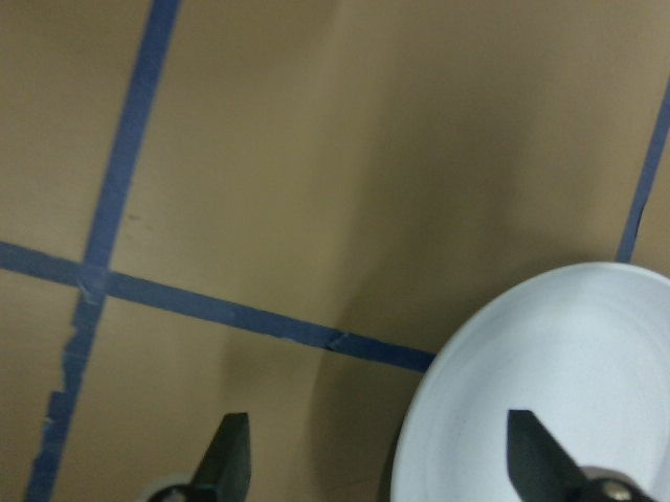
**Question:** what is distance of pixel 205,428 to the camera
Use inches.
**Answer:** Approx. 7.6 in.

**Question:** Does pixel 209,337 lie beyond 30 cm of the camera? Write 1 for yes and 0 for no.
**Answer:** 0

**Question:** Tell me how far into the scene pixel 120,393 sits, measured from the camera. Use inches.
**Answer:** Approx. 7.1 in.

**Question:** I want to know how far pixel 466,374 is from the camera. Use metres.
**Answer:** Approx. 0.220 m.

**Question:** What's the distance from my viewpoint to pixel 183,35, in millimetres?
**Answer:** Approx. 168 mm.

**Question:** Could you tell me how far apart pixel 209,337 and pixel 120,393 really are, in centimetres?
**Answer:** Approx. 3.7 cm.

